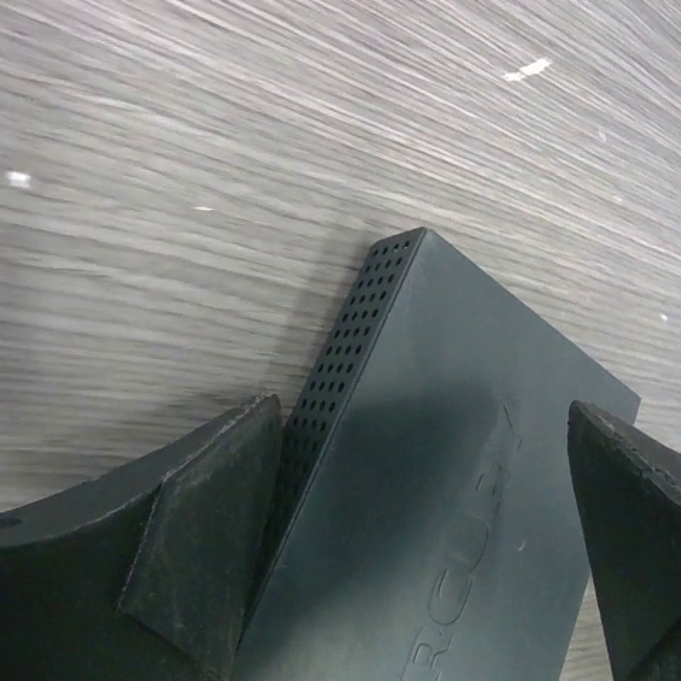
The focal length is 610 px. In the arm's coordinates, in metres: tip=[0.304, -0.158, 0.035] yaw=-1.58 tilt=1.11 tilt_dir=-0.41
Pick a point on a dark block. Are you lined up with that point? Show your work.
Dark block: pixel (424, 573)
Where the gripper would land if it went straight down: (420, 417)
Offset right in the picture ≈ 0.000 m
Offset up in the picture ≈ -0.038 m
Picture right, in the arm's axes = (cos(yaw), sin(yaw)) = (cos(-1.58), sin(-1.58)) = (-0.009, -1.000)
Picture up, in the arm's axes = (-sin(yaw), cos(yaw)) = (1.000, -0.009)
Move = offset right * picture right + offset up * picture up = 0.000 * (-0.009, -1.000) + (-0.038) * (1.000, -0.009) = (-0.038, 0.000) m
Goal = tip + move = (0.304, -0.158) + (-0.038, 0.000) = (0.266, -0.158) m
Distance to move = sqrt((-0.038)^2 + 0.000^2) = 0.038 m
Lined up (within 0.02 m)? 0.038 >= 0.02, so no
